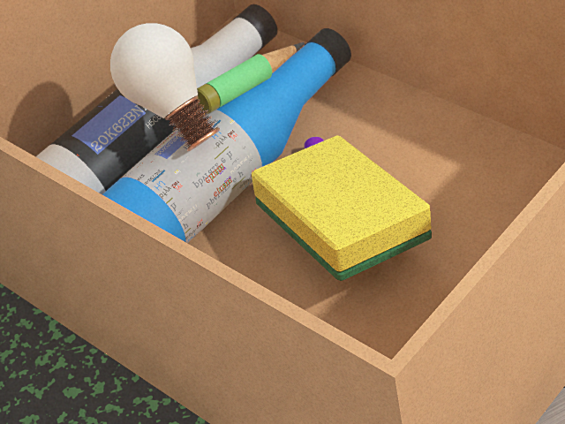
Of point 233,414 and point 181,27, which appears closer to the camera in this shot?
point 233,414

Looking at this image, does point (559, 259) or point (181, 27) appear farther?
point (181, 27)

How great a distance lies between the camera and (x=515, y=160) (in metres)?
0.802

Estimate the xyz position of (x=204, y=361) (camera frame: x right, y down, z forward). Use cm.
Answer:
(-4.1, 7.9, 64.0)

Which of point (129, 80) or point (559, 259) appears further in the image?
point (129, 80)

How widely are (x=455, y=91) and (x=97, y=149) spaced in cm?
24.9

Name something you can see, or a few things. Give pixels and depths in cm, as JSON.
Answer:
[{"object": "sponge", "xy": [342, 207], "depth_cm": 72.6}, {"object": "marker", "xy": [243, 78], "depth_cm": 78.6}]

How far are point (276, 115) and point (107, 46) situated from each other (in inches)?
5.74

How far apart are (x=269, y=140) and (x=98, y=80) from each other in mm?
150

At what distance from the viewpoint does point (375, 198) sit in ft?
2.391

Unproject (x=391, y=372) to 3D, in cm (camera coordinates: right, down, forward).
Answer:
(4.5, 6.6, 50.1)

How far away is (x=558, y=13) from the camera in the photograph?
72.4cm

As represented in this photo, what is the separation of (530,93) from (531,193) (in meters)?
0.066

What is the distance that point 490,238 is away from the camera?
0.760 meters

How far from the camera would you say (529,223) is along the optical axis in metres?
0.544

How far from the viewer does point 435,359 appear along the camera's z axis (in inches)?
20.63

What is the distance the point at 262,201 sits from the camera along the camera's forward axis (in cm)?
77.1

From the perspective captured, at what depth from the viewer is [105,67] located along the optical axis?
869mm
